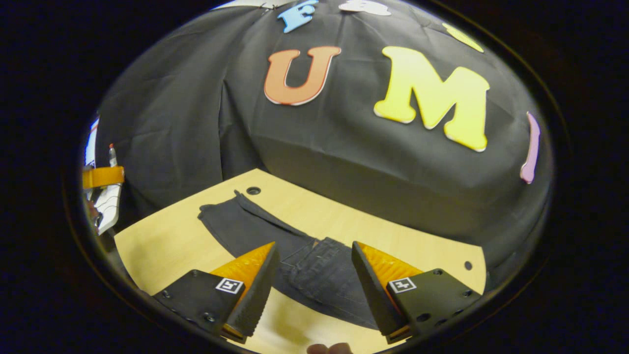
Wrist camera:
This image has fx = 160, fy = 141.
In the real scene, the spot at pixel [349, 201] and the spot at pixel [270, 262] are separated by 46.8 centimetres, point to point.
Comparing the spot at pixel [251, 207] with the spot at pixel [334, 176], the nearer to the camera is the spot at pixel [251, 207].
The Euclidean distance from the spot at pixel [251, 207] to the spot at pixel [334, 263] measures 30.2 centimetres.
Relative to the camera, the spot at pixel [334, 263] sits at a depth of 28.9 centimetres.
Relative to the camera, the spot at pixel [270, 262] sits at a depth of 11.1 centimetres.
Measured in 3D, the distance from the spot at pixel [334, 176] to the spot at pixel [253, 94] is 49.5 centimetres.
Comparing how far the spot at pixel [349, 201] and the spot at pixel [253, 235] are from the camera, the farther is the spot at pixel [349, 201].
